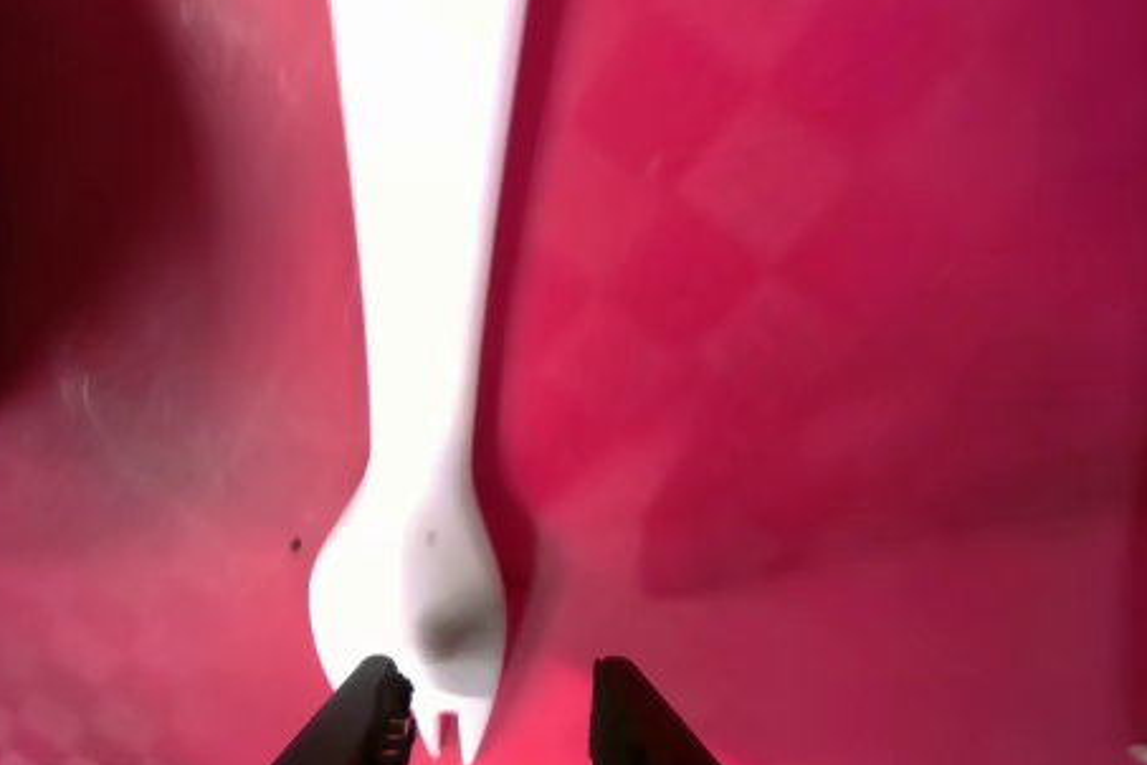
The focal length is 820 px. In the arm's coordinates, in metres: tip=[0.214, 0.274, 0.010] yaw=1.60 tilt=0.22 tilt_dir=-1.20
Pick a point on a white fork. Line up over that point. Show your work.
White fork: pixel (416, 548)
Where the gripper would land: (524, 587)
Error right in the image ≈ -0.015 m
Error up in the image ≈ 0.005 m
Image right, in the arm's axes = (cos(yaw), sin(yaw)) = (cos(1.60), sin(1.60)) = (-0.029, 1.000)
Image up, in the arm's axes = (-sin(yaw), cos(yaw)) = (-1.000, -0.029)
Move = error right × image right + error up × image up = -0.015 × (-0.029, 1.000) + 0.005 × (-1.000, -0.029) = (-0.005, -0.015) m
Target = tip + move = (0.214, 0.274) + (-0.005, -0.015) = (0.209, 0.259) m
Distance to move = √((-0.005)² + (-0.015)²) = 0.016 m
Lined up already (within 0.02 m)? 0.016 < 0.02, so yes
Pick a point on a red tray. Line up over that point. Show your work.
Red tray: pixel (834, 320)
Where the gripper would land: (524, 587)
Error right in the image ≈ 0.031 m
Error up in the image ≈ 0.042 m
Image right, in the arm's axes = (cos(yaw), sin(yaw)) = (cos(1.60), sin(1.60)) = (-0.029, 1.000)
Image up, in the arm's axes = (-sin(yaw), cos(yaw)) = (-1.000, -0.029)
Move = error right × image right + error up × image up = 0.031 × (-0.029, 1.000) + 0.042 × (-1.000, -0.029) = (-0.043, 0.030) m
Target = tip + move = (0.214, 0.274) + (-0.043, 0.030) = (0.171, 0.304) m
Distance to move = √((-0.043)² + 0.030²) = 0.052 m
Lined up already (within 0.02 m)? 0.052 ≥ 0.02, so no
